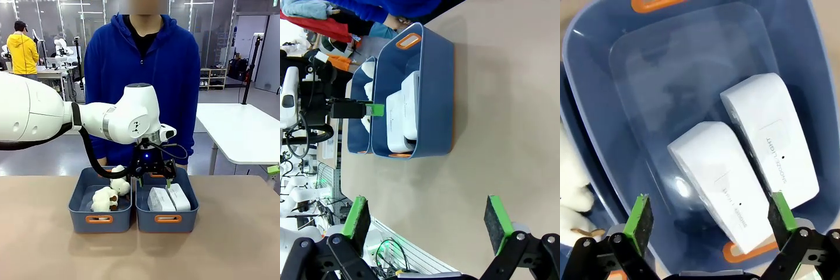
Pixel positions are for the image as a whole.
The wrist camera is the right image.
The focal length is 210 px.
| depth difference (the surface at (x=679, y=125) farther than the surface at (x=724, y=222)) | 5.4 centimeters |
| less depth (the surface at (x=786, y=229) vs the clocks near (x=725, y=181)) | The surface at (x=786, y=229) |
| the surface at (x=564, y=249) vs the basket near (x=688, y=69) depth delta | 4.0 centimeters |
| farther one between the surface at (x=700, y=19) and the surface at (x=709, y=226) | The surface at (x=709, y=226) |
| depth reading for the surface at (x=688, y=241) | 24.9 centimeters |
